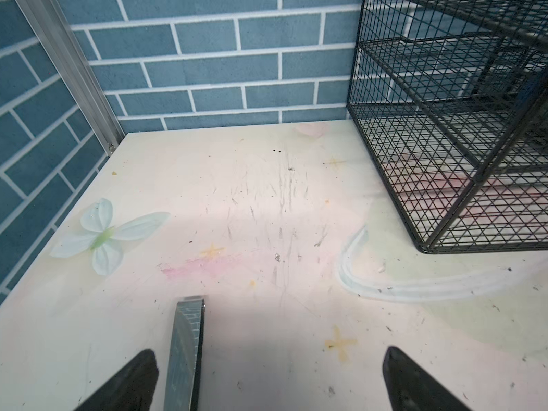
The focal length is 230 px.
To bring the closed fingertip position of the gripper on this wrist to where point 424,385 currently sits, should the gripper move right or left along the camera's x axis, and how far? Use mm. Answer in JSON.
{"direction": "right", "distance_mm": 50}

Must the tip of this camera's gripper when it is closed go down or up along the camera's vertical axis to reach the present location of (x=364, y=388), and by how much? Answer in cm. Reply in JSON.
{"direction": "down", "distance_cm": 5.7}

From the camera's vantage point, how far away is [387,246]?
0.226 metres

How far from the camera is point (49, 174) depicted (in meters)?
0.335

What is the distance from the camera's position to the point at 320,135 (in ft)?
1.240

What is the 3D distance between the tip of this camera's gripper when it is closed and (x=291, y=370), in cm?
8.6

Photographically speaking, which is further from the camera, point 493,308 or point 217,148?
point 217,148

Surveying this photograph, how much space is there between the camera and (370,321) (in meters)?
0.178

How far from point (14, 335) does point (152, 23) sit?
38.8 centimetres

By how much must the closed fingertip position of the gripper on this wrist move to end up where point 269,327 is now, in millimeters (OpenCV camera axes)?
(0, 33, 88)

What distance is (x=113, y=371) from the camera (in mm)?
157

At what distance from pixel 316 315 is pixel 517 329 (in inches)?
5.85

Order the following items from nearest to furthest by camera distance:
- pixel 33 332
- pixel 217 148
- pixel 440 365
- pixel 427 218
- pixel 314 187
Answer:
pixel 440 365, pixel 33 332, pixel 427 218, pixel 314 187, pixel 217 148

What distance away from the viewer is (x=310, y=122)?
0.408 m

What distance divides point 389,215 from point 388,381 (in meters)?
0.195

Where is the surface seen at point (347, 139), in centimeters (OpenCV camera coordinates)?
(11.2, -9.2, 36.5)

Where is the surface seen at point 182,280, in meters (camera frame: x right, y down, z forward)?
(-0.086, 0.066, 0.209)

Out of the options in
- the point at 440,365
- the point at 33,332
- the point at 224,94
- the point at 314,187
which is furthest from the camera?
the point at 224,94

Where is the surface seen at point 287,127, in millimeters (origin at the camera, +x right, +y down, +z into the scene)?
(21, -120, 399)

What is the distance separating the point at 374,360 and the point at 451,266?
11.2cm

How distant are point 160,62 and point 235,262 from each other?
1.108ft

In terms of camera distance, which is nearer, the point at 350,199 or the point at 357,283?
the point at 357,283

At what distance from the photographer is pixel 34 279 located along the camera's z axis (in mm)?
215

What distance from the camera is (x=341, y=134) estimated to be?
0.377m

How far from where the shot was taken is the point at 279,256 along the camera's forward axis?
0.223 meters

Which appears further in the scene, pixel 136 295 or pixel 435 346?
pixel 136 295

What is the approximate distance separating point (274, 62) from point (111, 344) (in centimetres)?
40.1
